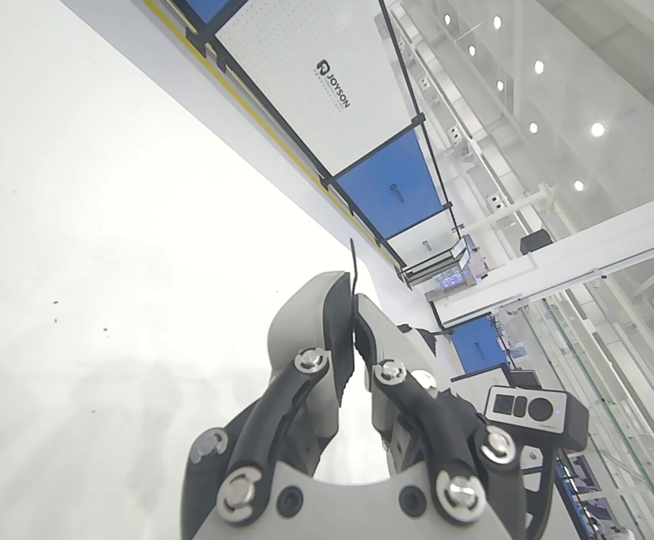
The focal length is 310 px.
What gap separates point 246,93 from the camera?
2.183 meters

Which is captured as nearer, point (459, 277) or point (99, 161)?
point (99, 161)

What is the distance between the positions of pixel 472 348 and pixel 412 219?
2.396 meters

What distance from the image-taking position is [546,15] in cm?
389.8

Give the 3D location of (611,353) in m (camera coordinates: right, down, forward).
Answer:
(4.584, 1.335, 4.142)

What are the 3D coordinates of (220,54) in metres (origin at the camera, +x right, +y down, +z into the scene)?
(-0.650, -1.324, 1.976)

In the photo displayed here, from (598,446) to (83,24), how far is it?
6.830 m

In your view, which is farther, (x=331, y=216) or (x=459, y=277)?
(x=459, y=277)

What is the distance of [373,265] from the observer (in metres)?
2.973

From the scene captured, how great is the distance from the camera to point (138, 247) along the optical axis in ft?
0.807

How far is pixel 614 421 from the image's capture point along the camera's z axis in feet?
12.609

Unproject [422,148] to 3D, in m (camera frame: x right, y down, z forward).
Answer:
(0.834, -1.049, 2.536)

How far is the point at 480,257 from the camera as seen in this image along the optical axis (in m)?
4.392

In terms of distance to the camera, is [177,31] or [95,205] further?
[177,31]

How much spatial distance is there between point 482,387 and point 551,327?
17.063 feet

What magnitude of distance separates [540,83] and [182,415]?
6.173m

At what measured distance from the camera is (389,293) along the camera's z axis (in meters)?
3.028

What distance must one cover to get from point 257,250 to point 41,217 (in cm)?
20.6

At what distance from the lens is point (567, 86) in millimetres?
3959

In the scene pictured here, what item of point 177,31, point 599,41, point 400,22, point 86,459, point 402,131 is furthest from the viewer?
point 400,22

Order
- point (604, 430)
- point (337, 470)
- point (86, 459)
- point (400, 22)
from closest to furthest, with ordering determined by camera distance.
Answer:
point (86, 459), point (337, 470), point (604, 430), point (400, 22)

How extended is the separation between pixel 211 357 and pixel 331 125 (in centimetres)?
241.6

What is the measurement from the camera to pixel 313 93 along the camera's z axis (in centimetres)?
217.0
